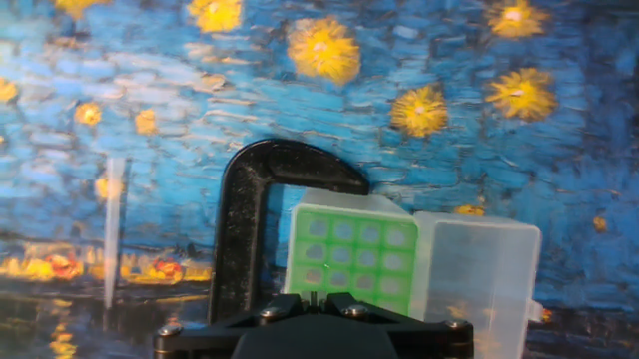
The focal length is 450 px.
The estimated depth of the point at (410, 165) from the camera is 431 millimeters.
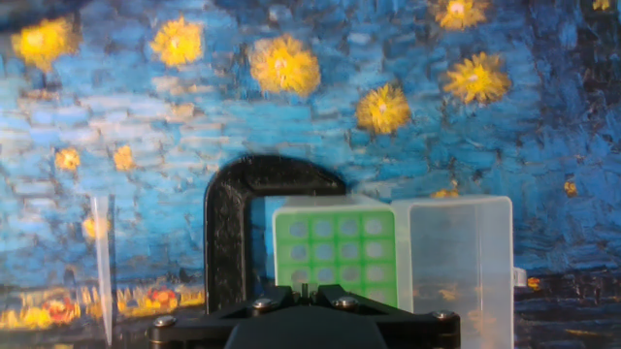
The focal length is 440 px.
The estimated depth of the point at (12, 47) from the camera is 419 millimeters.
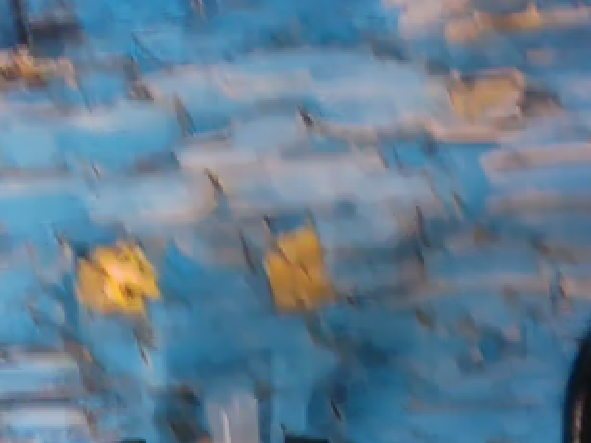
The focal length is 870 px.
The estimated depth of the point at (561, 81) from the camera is 252 millimeters.
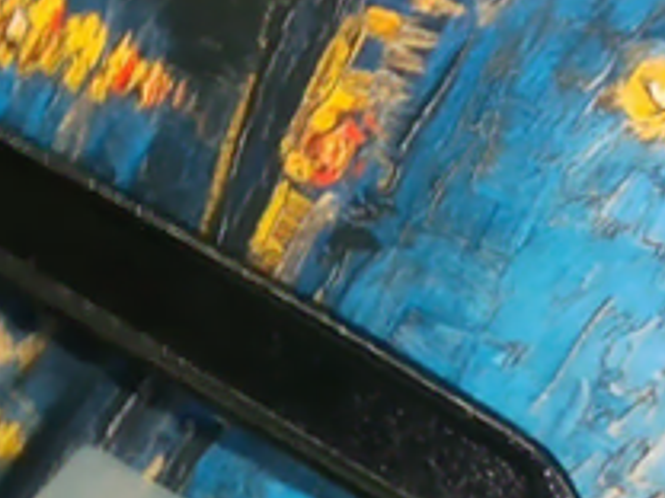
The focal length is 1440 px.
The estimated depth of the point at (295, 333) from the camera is 454 millimeters.
